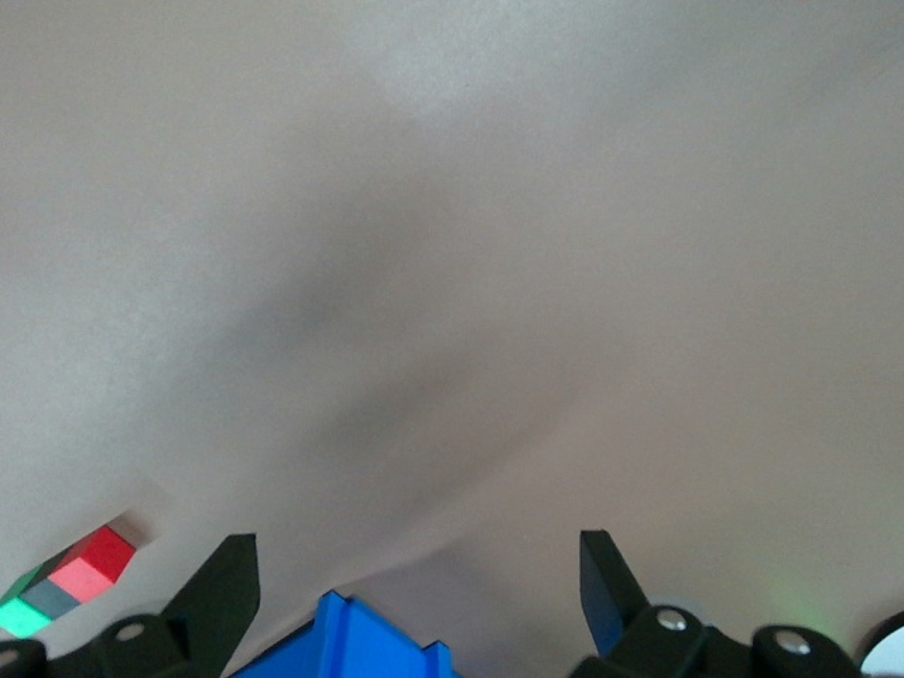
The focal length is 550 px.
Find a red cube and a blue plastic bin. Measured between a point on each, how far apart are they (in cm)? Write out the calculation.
Red cube: pixel (95, 561), depth ≈ 42.2 cm
Blue plastic bin: pixel (349, 641), depth ≈ 44.5 cm
Difference across the image ≈ 20.8 cm
Depth difference = 44.5 - 42.2 = 2.3 cm
Total distance = √(difference across the image² + depth difference²) = √(20.8² + 2.3²) = 20.9 cm
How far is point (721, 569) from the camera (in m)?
0.50
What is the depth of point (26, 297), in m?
0.36
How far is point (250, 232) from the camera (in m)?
0.35
